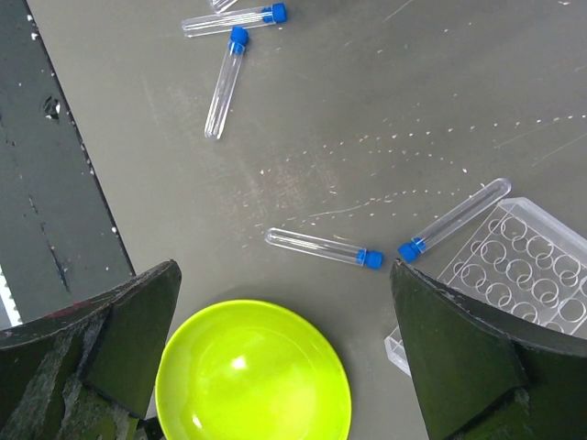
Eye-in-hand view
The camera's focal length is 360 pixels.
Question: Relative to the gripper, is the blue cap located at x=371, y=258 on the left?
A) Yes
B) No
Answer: B

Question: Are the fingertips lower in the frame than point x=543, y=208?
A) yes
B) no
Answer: A

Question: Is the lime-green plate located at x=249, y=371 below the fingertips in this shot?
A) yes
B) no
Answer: A

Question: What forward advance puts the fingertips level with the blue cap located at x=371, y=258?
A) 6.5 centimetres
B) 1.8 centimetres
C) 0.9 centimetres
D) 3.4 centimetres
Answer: A

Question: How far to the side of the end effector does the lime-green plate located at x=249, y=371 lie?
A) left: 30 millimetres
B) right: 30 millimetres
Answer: A

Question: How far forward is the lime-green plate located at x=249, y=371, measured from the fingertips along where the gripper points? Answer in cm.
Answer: 1.1 centimetres

